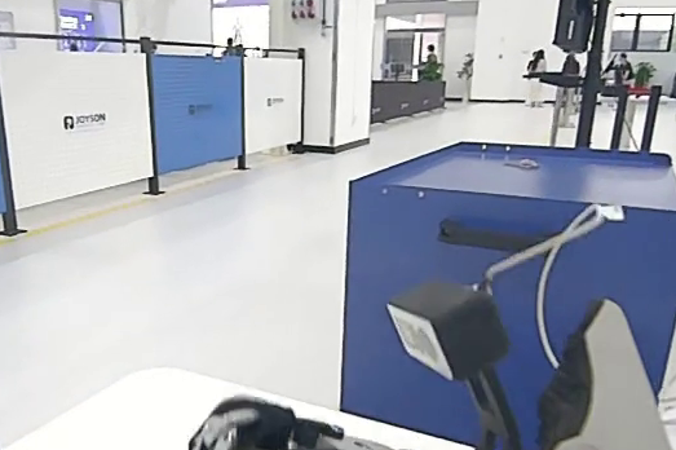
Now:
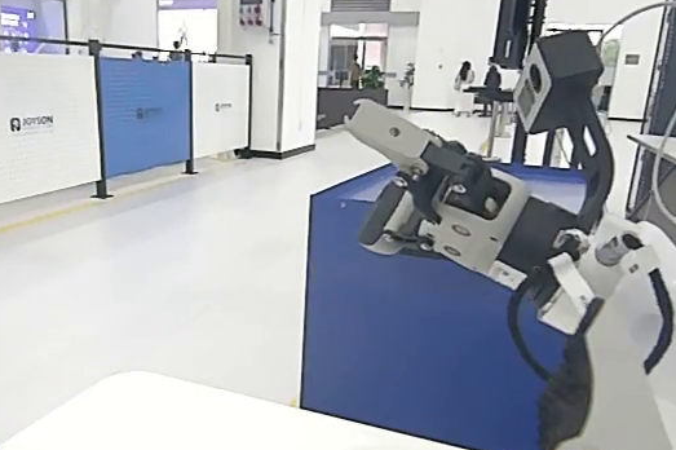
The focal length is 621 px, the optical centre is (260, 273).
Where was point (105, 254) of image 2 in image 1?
[155, 250]
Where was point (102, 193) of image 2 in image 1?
[155, 189]
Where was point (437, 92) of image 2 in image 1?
[497, 82]
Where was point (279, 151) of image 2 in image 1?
[333, 146]
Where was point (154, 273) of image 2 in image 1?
[203, 269]
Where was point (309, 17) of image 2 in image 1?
[363, 9]
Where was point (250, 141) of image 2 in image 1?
[302, 136]
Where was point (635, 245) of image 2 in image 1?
moved
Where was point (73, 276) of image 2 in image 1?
[122, 271]
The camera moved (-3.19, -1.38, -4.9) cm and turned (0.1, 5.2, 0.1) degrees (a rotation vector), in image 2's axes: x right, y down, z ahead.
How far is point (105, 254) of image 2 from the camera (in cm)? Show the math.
Same point in image 1: (155, 250)
Lens distortion: small
With the camera's turn undone = (155, 250) rotated by (-0.1, -5.2, -0.1) degrees = (96, 251)
Disparity in x = 96 - 105 = -9 px, too small to triangulate
Depth ≈ 342.8 cm
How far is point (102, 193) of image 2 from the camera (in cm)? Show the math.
Same point in image 1: (155, 189)
Lens distortion: small
With the camera's turn undone = (155, 189) rotated by (-0.1, -5.2, -0.1) degrees = (96, 189)
Disparity in x = 96 - 102 = -6 px, too small to triangulate
Depth ≈ 445.0 cm
